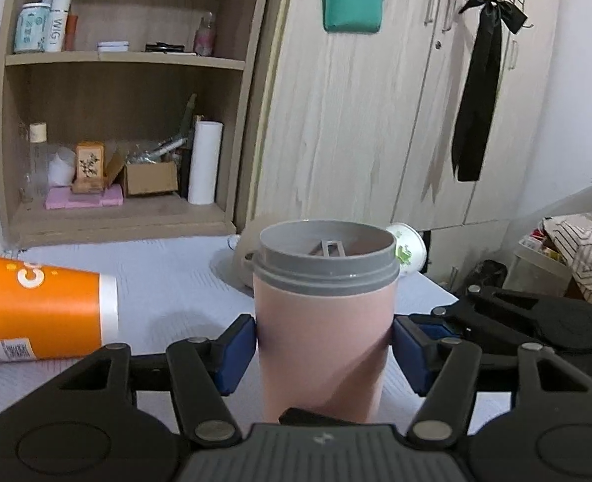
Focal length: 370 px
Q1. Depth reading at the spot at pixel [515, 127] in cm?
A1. 109.7 cm.

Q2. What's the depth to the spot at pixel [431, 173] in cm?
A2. 93.9 cm.

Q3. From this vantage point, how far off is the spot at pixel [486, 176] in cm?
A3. 111.6 cm.

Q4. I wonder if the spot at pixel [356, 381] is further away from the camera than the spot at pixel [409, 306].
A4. No.

